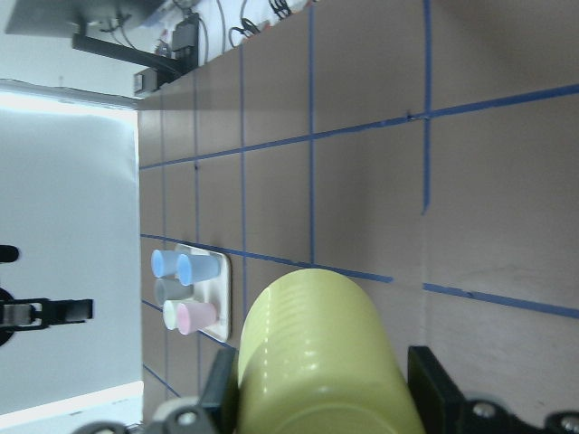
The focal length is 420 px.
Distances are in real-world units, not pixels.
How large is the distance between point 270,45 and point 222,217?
421 mm

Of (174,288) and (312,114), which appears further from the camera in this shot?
(174,288)

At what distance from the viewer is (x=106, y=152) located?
187.0 cm

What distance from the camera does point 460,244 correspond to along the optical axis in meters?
0.555

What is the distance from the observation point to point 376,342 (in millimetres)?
144

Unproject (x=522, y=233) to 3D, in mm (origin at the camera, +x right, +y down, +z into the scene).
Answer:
(268, 23, 492)

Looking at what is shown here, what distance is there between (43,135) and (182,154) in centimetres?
89.6

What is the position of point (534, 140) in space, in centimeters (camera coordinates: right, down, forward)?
(27.4, -8.5, 47.8)

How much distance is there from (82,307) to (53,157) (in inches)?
59.52

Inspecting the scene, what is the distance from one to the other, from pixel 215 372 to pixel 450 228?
0.493 meters

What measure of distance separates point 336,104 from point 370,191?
6.64 inches

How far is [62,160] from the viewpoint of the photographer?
70.32 inches

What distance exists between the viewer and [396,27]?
0.619m

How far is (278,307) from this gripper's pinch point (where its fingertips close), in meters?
0.030

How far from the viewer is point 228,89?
1.007 metres

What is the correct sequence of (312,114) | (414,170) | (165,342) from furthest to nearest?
1. (165,342)
2. (312,114)
3. (414,170)

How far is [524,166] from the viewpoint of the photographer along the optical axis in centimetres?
48.8

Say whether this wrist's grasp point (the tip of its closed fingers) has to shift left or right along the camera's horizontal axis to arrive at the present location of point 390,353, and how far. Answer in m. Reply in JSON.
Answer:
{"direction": "right", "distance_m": 0.022}

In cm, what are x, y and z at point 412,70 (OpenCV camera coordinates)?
(16.9, -20.7, 59.9)

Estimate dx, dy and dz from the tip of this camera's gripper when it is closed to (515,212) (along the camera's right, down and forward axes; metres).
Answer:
(0.252, -0.063, 0.339)

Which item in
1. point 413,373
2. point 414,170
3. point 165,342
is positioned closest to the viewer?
point 413,373

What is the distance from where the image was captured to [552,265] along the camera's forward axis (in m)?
0.466

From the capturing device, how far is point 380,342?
14.6 centimetres

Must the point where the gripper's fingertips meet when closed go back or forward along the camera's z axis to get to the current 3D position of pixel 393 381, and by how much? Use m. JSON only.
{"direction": "back", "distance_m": 0.034}

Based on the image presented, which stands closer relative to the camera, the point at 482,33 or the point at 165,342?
the point at 482,33

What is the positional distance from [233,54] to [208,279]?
538mm

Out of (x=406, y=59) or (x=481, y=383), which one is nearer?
(x=481, y=383)
